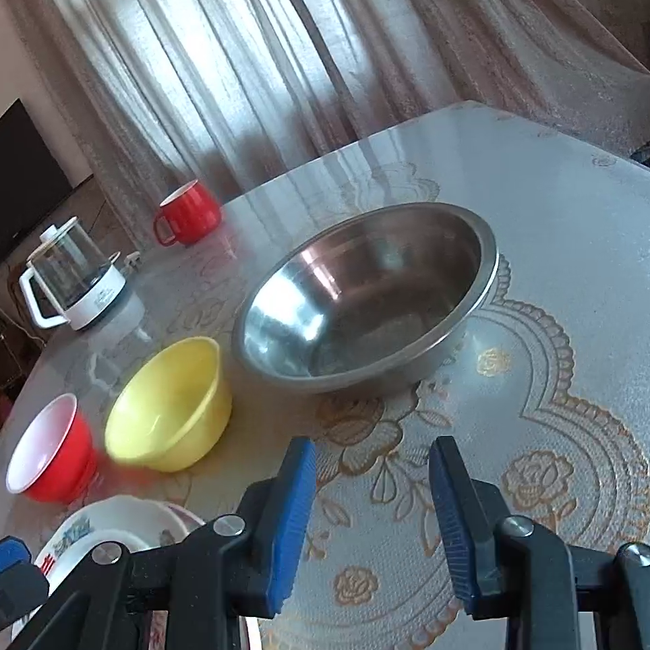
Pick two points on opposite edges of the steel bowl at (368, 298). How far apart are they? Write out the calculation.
Real span ~ 16.2 cm
Edges: (238, 356), (498, 257)
Span in pixels = sqrt((498 - 238)**2 + (356 - 257)**2) = 278 px
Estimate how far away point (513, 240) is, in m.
0.314
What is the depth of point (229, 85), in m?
1.418
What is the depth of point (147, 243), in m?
1.761
